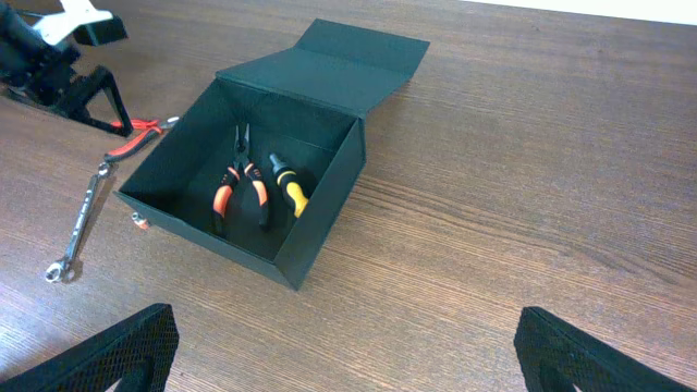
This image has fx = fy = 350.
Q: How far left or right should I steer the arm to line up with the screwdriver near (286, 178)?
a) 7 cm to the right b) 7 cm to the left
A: b
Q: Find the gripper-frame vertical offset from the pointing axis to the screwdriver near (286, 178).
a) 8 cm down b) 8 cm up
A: a
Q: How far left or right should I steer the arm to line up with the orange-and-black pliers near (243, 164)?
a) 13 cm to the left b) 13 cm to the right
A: a
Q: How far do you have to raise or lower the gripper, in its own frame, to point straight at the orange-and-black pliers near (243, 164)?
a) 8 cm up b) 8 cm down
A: b
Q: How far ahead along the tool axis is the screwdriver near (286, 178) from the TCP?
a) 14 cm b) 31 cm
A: b
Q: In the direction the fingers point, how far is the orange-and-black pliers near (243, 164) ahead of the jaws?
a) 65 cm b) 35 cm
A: b
